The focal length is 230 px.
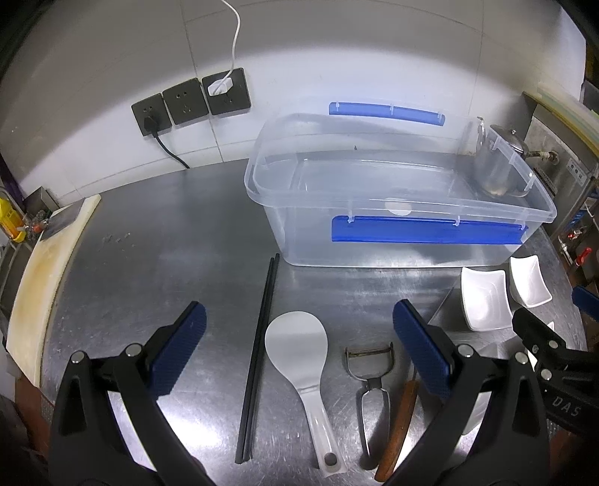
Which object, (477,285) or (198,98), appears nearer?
(477,285)

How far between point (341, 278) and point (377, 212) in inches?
4.92

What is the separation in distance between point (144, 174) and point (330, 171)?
48.5 cm

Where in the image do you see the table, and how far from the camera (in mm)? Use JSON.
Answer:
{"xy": [187, 232], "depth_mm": 366}

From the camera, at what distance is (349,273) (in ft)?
0.996

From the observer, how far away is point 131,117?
1.217 feet

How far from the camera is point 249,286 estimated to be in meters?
0.296

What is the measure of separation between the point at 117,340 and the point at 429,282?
1.530ft

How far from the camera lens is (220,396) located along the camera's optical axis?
208mm

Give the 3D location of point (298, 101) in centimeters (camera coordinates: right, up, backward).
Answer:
(0.0, 27.4, -38.8)

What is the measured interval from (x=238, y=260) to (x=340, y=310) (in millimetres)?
158

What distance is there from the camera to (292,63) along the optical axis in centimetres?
32.5

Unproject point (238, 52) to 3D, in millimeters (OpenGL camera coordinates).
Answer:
(-108, 344, -298)

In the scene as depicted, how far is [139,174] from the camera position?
19.59 inches

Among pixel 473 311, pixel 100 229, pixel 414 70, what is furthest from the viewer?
pixel 100 229

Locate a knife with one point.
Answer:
(396, 434)

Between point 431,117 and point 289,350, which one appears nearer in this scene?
point 289,350

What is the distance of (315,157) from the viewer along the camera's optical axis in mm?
469

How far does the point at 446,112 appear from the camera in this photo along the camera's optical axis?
0.363m
